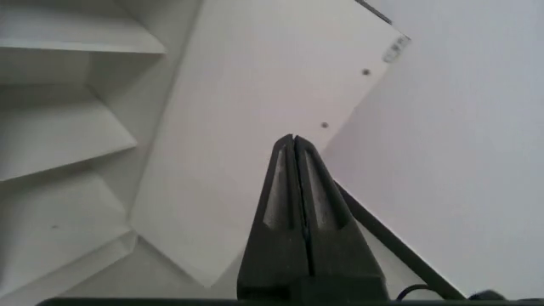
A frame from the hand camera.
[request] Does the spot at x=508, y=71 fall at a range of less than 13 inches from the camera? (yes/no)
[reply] No
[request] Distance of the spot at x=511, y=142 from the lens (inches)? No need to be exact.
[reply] 21 inches
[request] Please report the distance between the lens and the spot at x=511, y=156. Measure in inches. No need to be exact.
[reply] 21 inches
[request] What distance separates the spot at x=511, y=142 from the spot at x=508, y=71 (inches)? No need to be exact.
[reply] 5 inches
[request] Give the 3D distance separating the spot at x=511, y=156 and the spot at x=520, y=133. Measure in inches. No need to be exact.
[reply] 2 inches
